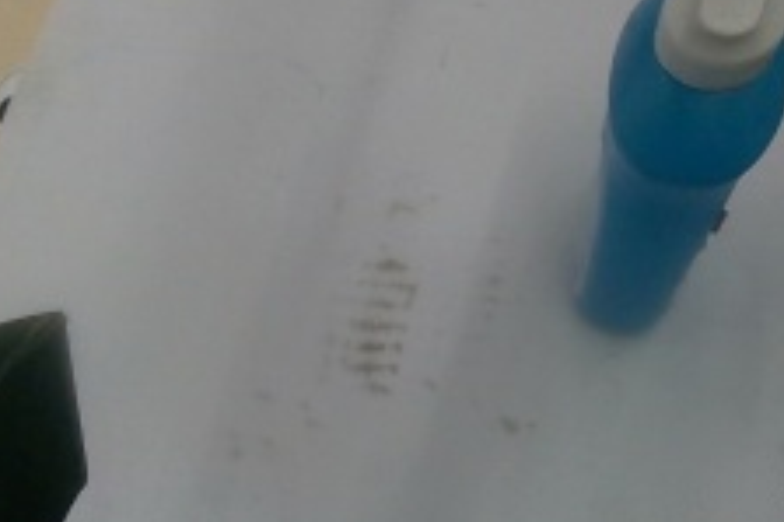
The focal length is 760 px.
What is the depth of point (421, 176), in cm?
41.7
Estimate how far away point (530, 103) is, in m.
0.418
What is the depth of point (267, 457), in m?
0.384
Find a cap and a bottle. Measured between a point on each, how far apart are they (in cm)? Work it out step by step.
Cap: at (722, 15), depth ≈ 19.4 cm
Bottle: at (701, 61), depth ≈ 20.4 cm
Gap across the image ≈ 0.9 cm
Depth gap = 20.4 − 19.4 = 1.0 cm
Distance = √(gap across the image² + depth gap²) = √(0.9² + 1.0²) = 1.3 cm
